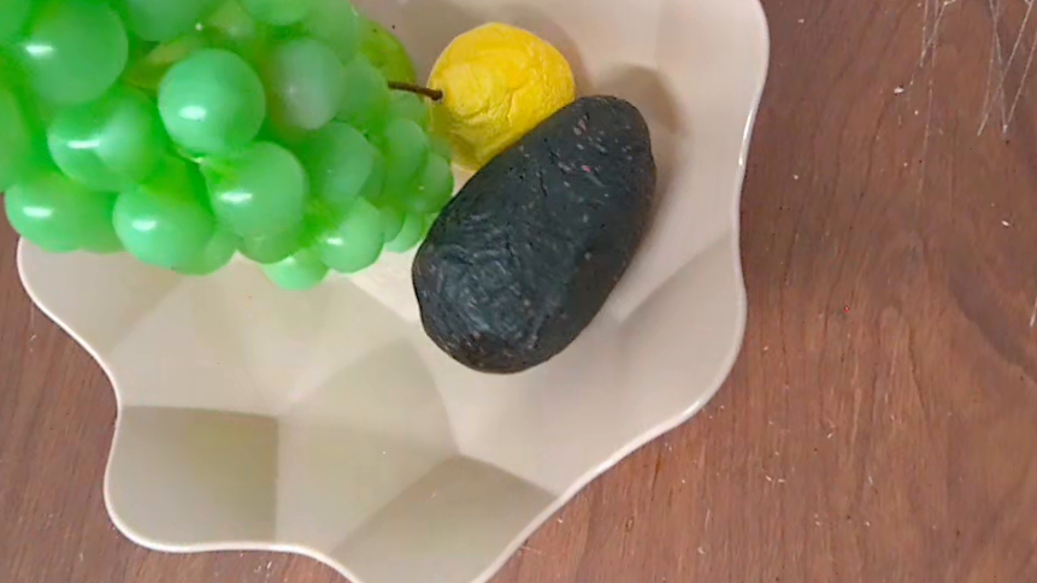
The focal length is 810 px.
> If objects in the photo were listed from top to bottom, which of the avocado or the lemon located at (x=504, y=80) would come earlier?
the lemon
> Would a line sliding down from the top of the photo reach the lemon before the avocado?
yes
